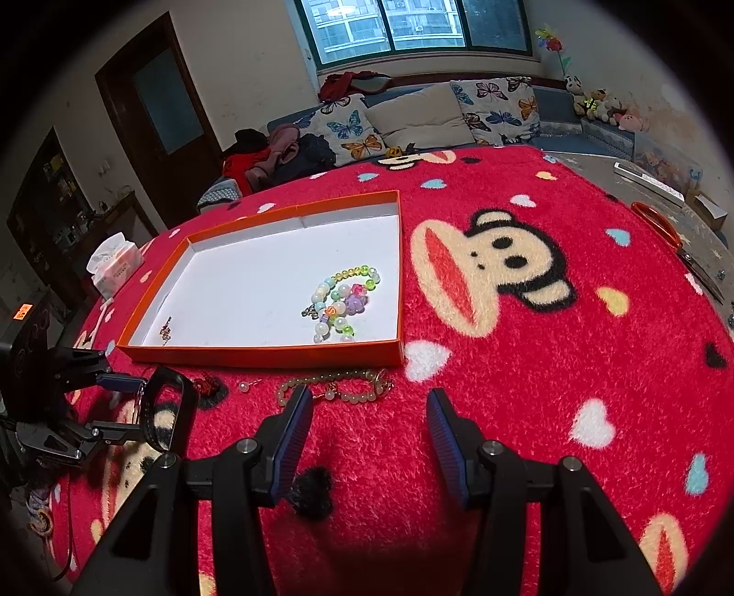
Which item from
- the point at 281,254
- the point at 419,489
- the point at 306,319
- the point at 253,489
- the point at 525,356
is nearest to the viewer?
the point at 253,489

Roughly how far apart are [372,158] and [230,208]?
1.02 meters

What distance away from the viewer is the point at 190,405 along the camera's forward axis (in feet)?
0.51

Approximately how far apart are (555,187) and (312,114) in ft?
4.76

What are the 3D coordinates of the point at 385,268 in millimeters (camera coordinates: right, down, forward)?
(13, -36, 204)

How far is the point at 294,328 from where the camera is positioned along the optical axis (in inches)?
7.27

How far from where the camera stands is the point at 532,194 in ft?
0.75

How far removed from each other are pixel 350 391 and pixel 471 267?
118mm

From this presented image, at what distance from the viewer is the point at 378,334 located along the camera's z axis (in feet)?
0.55

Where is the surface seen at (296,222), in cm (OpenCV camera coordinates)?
(-7.1, -9.5, 26.3)

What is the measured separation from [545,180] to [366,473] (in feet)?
1.08

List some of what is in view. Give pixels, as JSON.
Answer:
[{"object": "pearl bracelet", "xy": [340, 385]}]

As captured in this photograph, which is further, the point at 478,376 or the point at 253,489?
the point at 478,376

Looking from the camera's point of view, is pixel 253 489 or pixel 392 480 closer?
pixel 253 489

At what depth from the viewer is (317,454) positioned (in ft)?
0.42

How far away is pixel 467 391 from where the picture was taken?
133 millimetres

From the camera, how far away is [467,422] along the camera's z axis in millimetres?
87

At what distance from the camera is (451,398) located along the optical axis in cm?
13.3
